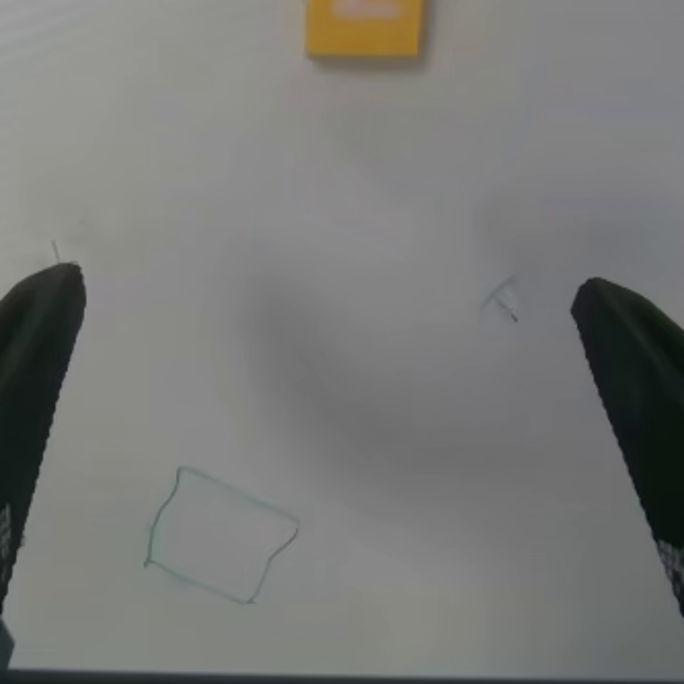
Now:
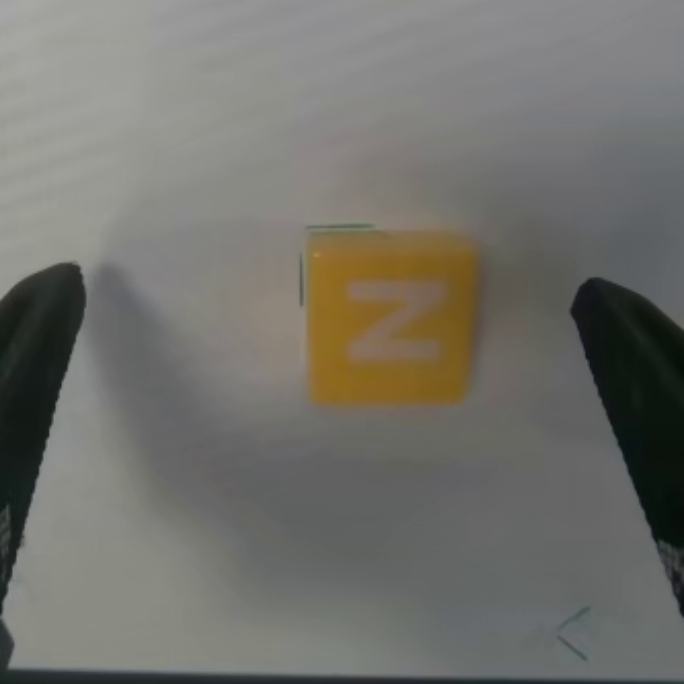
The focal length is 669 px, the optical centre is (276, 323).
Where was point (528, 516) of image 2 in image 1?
[470, 184]
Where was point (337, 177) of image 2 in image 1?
out of view
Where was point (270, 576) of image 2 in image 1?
[276, 236]
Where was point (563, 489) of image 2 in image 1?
[496, 160]
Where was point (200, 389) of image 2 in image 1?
[229, 68]
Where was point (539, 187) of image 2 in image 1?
out of view
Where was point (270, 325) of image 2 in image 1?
[281, 14]
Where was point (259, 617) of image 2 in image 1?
[267, 274]
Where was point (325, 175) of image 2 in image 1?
out of view
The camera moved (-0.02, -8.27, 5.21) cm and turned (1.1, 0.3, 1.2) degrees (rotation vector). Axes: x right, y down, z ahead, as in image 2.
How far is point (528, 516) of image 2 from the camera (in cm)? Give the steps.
Match in image 1: (470, 184)
Lens distortion: small
With the camera's turn undone = (470, 184) rotated by (-1.1, -0.3, -1.2) degrees = (463, 194)
Disparity in y = 194 - 516 = -322 px
Pixels from centre = 194 - 323 = -129 px
Depth = (focal length × move down - pixels from centre × move ahead) / disparity = (669 × (-8.27) - (-129) × 5.21) / (-322) = (-5532.63 - (-672.09)) / (-322) = -4860.54 / (-322) = 15.1 cm
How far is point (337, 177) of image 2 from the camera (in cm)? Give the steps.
Match in image 1: out of view, so can't triangulate
Estimated depth ≈ 12.3 cm
